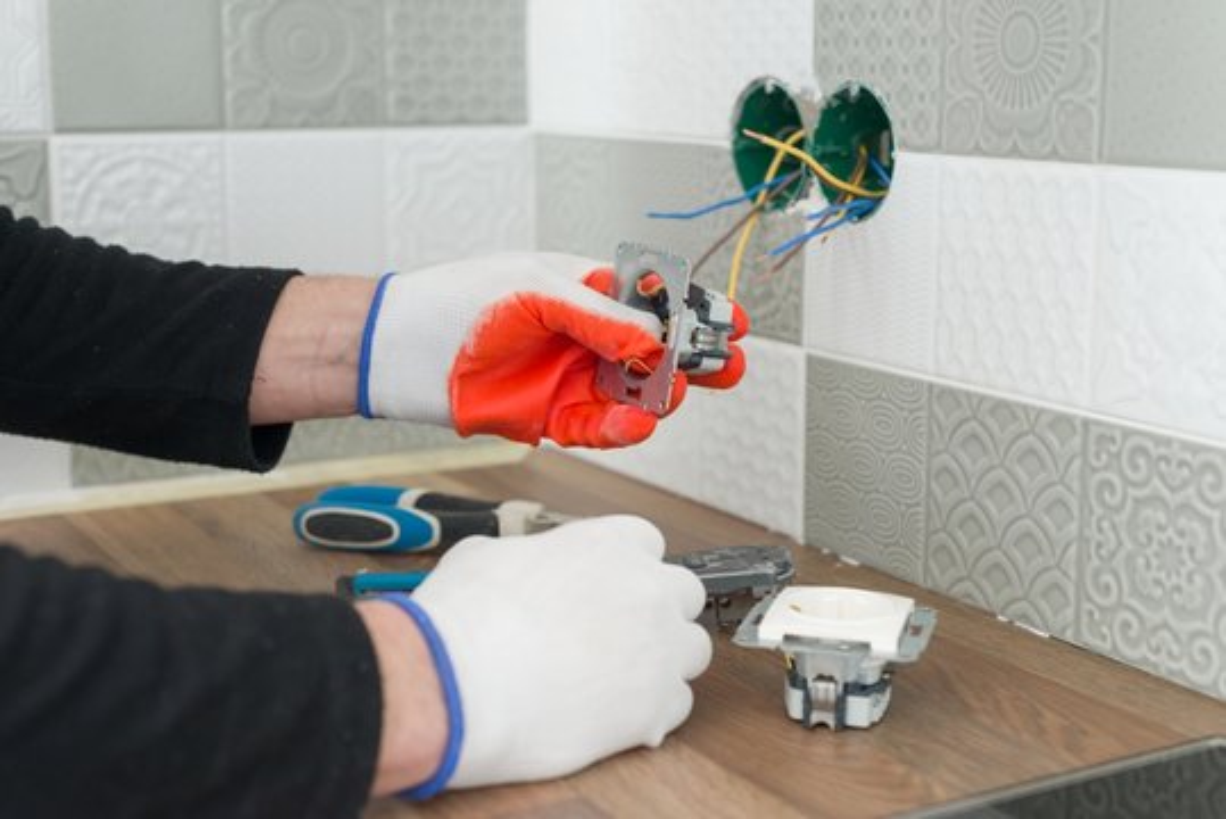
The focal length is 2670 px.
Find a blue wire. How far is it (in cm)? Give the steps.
Pixel: (722, 203)
Edges: (647, 217), (790, 180)
Span in the image = √((790 − 647)² + (217 − 180)²) = 148 px
Real span ≈ 7.7 cm
Distance from the camera = focal length × real span ÷ span in the image = 2670 × 7.7 ÷ 148 = 138.9 cm
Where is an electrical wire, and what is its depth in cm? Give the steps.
Pixel: (758, 210)
Edges: (729, 299), (797, 130)
Span in the image = √((797 − 729)² + (299 − 130)²) = 182 px
Real span ≈ 9.3 cm
Distance from the camera = focal length × real span ÷ span in the image = 2670 × 9.3 ÷ 182 = 136.4 cm
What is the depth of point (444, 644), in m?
1.088
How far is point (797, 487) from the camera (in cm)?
141.6
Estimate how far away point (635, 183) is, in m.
1.535
